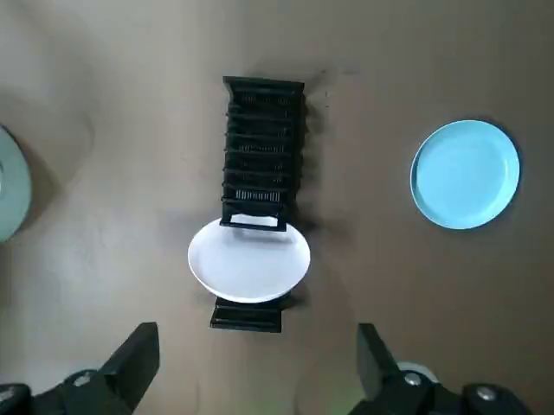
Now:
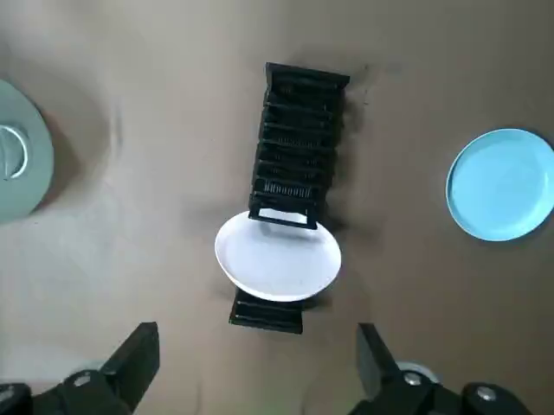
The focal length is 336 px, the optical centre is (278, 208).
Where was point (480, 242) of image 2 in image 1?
[448, 231]
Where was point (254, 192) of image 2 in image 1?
[225, 200]
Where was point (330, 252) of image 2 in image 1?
[300, 252]
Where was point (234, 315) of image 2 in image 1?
[214, 319]
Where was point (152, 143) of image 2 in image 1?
[124, 159]
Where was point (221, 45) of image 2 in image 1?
[182, 60]
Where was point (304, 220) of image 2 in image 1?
[274, 223]
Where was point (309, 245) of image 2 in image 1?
[281, 246]
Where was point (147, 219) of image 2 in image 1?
[126, 232]
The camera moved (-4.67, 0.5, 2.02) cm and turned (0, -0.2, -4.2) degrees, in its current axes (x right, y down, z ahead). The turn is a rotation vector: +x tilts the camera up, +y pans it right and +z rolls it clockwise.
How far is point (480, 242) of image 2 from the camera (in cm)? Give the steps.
In image 1: (448, 231)
Lens distortion: small
Corrected for the turn = (448, 231) rotated by (0, 0.2, 4.2) degrees = (447, 243)
Parallax in x = 447 - 480 = -33 px
Pixels from centre = 447 - 278 = 169 px
Depth = (focal length × move right - pixels from centre × move ahead) / parallax = (336 × (-4.67) - 169 × 2.02) / (-33) = (-1569.12 - 341.38) / (-33) = -1910.5 / (-33) = 57.9 cm
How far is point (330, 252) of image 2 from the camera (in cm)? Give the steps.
In image 1: (300, 252)
Lens distortion: small
Corrected for the turn = (300, 252) rotated by (0, 0.2, 4.2) degrees = (298, 254)
Parallax in x = 298 - 330 = -32 px
Pixels from centre = 298 - 278 = 20 px
Depth = (focal length × move right - pixels from centre × move ahead) / parallax = (336 × (-4.67) - 20 × 2.02) / (-32) = (-1569.12 - 40.4) / (-32) = -1609.52 / (-32) = 50.3 cm
